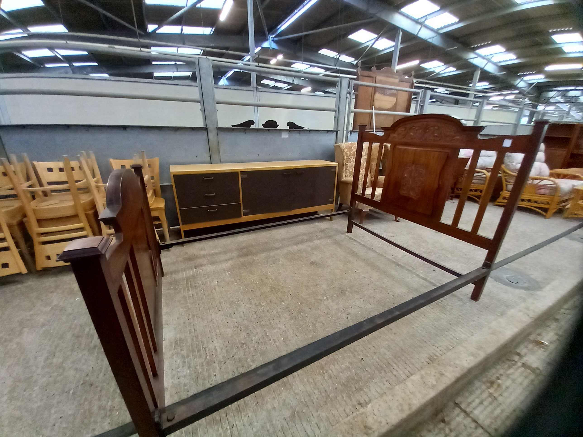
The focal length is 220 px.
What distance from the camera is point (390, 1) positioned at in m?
4.12

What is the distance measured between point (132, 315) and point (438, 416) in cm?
120

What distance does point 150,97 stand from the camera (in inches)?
75.2

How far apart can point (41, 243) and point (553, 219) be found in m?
5.33

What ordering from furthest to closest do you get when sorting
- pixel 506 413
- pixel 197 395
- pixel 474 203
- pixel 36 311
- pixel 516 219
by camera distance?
pixel 474 203, pixel 516 219, pixel 36 311, pixel 506 413, pixel 197 395

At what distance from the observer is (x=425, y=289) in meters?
1.49

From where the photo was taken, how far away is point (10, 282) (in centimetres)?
150

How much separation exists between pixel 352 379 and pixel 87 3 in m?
5.63

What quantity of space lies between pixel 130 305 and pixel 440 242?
2.46m

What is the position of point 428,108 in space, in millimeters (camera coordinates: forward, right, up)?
(3857, 2360, 1899)

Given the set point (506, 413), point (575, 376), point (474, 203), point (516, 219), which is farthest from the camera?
point (474, 203)

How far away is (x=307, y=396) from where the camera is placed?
0.89 metres

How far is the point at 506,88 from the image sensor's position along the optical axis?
9.05 meters

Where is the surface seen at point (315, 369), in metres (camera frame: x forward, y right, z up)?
(1.00, 0.11, -0.68)

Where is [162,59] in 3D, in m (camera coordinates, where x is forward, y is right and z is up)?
(2.09, -1.21, 1.49)

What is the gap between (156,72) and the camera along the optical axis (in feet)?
20.5

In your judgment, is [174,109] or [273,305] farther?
[174,109]

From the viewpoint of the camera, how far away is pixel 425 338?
1153mm

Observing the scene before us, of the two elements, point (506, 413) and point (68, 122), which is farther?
point (68, 122)

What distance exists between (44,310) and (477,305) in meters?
2.58

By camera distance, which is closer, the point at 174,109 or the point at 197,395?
the point at 197,395

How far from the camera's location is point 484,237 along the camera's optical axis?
4.15 ft

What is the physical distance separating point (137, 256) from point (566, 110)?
15418 millimetres
